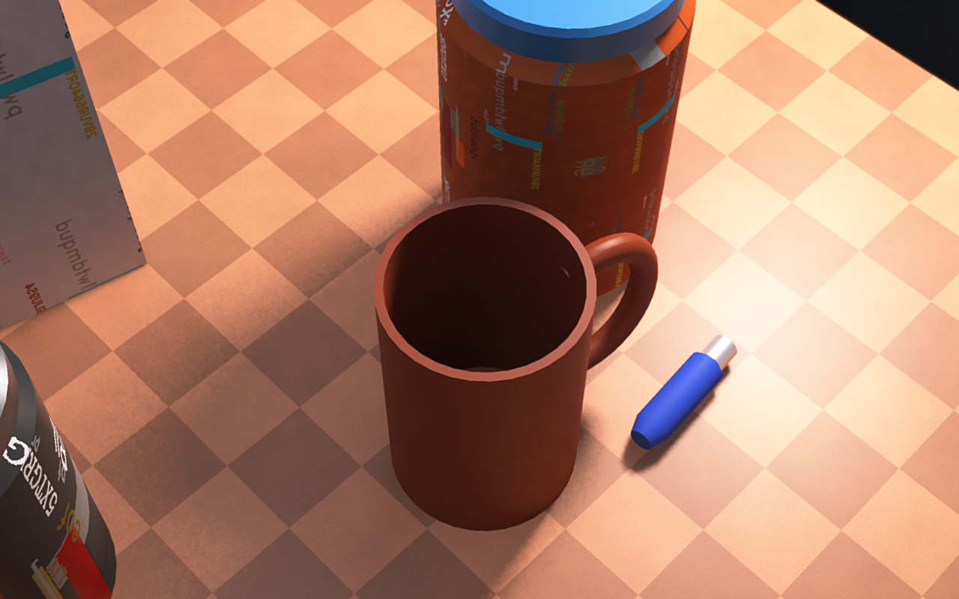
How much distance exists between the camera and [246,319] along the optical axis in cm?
55.0

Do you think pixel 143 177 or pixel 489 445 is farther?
pixel 143 177

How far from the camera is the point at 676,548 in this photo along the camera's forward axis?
496 millimetres

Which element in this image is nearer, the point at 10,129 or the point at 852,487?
the point at 10,129

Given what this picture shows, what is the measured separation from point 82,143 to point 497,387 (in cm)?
18.4

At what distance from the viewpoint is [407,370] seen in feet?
1.40

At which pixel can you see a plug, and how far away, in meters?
(682, 393), 0.515 meters

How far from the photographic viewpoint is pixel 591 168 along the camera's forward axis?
47.9 centimetres

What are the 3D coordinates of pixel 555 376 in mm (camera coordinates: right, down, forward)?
(23, 23, 425)

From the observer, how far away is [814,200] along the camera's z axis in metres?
0.58

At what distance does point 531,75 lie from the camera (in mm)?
444

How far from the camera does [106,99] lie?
613 millimetres

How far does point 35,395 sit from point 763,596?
25.2 centimetres

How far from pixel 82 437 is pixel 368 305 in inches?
4.68

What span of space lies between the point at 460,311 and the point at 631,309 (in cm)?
6.1

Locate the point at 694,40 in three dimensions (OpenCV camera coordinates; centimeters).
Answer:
(9.7, -11.6, 63.3)

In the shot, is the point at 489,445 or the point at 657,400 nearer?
the point at 489,445

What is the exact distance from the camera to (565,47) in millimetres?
434
